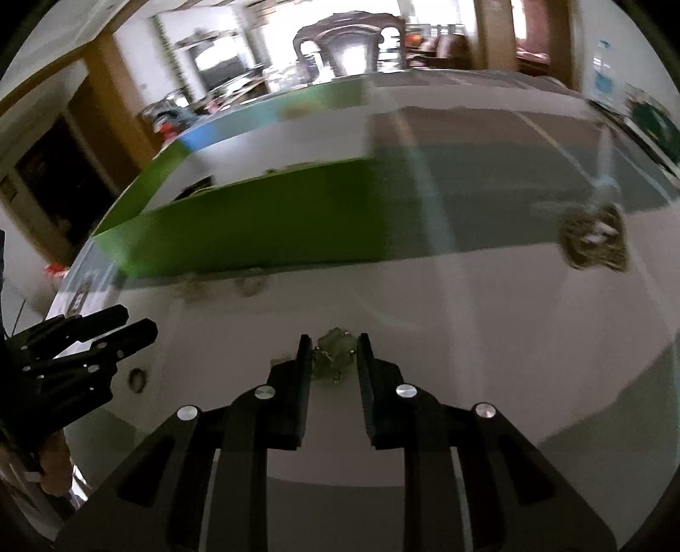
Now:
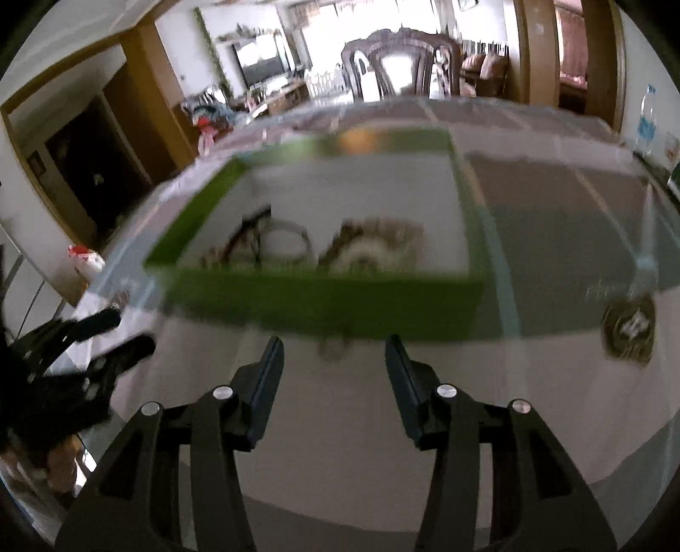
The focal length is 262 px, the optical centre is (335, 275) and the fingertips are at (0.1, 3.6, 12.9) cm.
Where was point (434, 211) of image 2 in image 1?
[362, 155]
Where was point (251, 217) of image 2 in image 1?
[191, 186]
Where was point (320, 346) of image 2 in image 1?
[239, 282]
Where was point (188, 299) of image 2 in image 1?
[138, 270]
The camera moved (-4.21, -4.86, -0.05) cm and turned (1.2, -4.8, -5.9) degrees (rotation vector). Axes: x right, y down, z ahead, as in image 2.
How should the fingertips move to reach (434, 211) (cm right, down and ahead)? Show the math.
In image 1: (362, 155)
Lens distortion: too large to triangulate
Estimated depth ≈ 24.6 cm
Right of the camera ≈ 10.0 cm
Down from the camera ≈ -6.5 cm
Offset = (right, down, depth) - fingertips = (10.0, -6.5, 24.6) - (0.1, 3.6, 12.9) = (9.9, -10.1, 11.7) cm
Would the fingertips close on that exact spot? no
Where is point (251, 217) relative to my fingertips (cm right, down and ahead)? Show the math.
In image 1: (191, 186)
Lens distortion: too large to triangulate
Estimated depth ≈ 28.0 cm
Right of the camera ≈ -9.5 cm
Down from the camera ≈ -6.6 cm
Offset = (right, down, depth) - fingertips = (-9.5, -6.6, 28.0) - (0.1, 3.6, 12.9) = (-9.6, -10.2, 15.1) cm
Would the fingertips close on that exact spot? no
